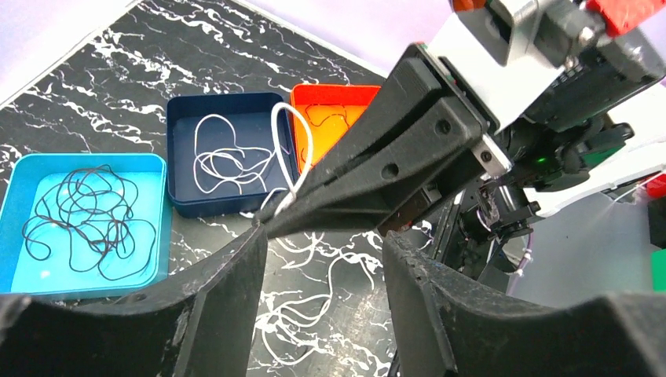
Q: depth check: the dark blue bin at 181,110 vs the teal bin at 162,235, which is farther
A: The more distant is the dark blue bin.
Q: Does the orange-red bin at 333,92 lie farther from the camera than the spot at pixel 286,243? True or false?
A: True
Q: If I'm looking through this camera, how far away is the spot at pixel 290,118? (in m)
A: It's roughly 0.570 metres from the lens.
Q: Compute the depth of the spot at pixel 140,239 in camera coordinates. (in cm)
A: Roughly 47.6 centimetres from the viewpoint.
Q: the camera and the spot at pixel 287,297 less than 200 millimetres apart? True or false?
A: False
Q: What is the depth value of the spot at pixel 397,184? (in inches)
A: Roughly 7.5 inches from the viewpoint.
